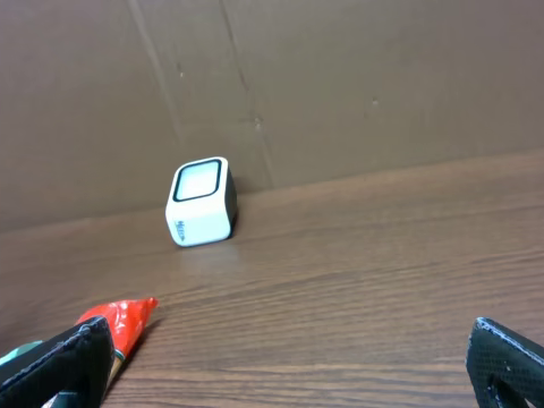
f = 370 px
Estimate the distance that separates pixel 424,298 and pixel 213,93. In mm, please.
Around 458 mm, point to point.

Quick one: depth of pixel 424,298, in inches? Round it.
I'd estimate 13 in.

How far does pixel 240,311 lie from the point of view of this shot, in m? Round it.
Maybe 0.39 m.

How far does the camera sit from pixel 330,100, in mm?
About 584 mm.

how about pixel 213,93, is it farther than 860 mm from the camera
no

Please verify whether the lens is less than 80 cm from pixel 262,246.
yes

